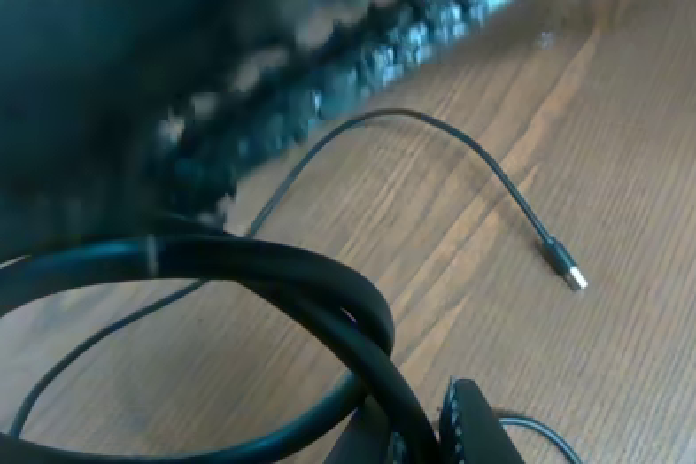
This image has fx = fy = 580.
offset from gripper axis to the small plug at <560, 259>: 81 millimetres to the right and 106 millimetres down
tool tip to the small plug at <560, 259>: 267 millimetres
